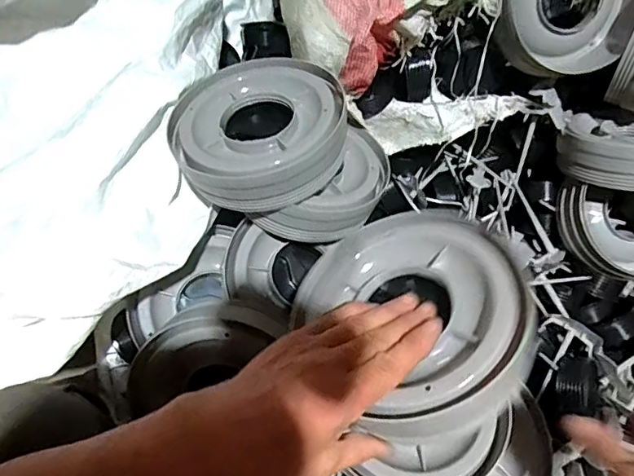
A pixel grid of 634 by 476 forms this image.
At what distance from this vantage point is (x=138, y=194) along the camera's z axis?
0.479 meters

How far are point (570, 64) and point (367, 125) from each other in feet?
0.753

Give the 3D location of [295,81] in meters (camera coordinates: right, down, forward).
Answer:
(-0.020, -0.143, 0.448)

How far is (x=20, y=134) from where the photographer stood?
0.593 metres

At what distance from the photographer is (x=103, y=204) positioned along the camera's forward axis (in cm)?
46.6

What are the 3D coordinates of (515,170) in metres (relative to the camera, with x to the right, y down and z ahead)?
(0.248, -0.084, 0.614)

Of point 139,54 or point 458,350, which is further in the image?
point 139,54

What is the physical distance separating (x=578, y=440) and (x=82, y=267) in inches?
17.01

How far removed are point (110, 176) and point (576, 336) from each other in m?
0.531

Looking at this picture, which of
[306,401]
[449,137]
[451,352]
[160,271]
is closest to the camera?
[306,401]

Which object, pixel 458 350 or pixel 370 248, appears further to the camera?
pixel 370 248

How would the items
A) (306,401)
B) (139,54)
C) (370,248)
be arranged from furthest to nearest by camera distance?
(139,54) → (370,248) → (306,401)

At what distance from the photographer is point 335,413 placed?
0.891 feet

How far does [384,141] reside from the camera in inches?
22.53

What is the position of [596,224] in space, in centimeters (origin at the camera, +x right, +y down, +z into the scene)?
(34.0, -1.6, 59.7)

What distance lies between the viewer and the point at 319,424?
10.63 inches

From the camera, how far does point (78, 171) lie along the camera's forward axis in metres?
0.453

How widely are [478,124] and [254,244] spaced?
0.935 feet

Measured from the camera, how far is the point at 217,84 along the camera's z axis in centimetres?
47.1

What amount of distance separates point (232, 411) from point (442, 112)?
0.403 meters

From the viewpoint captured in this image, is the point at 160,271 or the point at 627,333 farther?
the point at 627,333

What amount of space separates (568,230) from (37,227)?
578 mm

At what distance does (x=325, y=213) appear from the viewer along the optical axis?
45.8 centimetres
